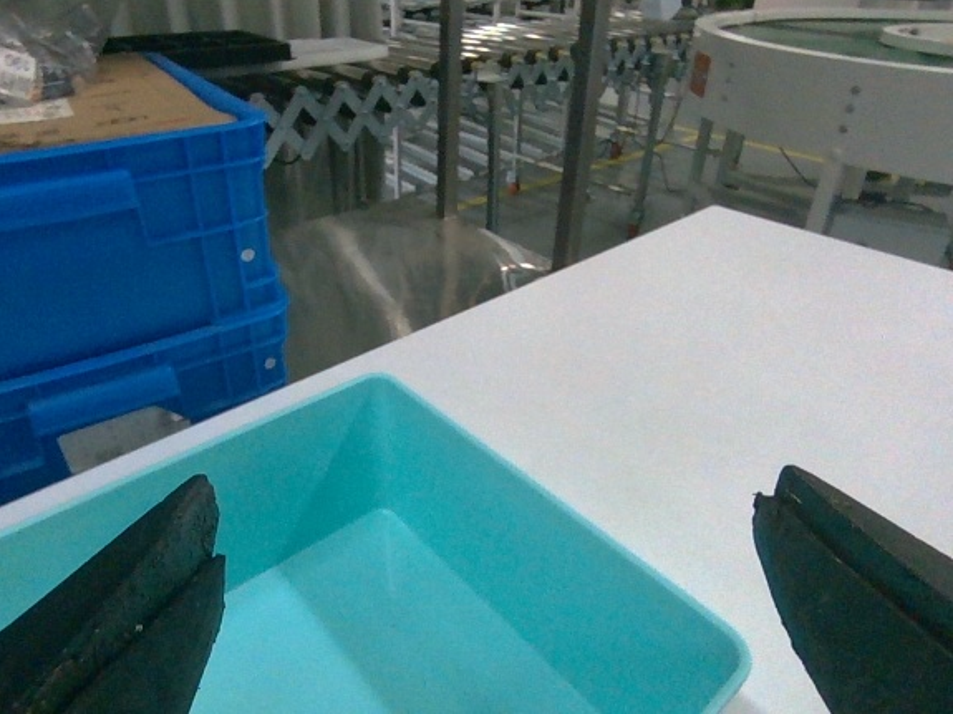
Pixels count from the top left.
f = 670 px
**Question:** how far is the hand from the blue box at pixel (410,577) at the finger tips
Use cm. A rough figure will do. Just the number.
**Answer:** 30

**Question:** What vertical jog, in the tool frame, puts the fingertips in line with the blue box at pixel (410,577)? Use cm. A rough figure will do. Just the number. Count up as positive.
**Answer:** -24

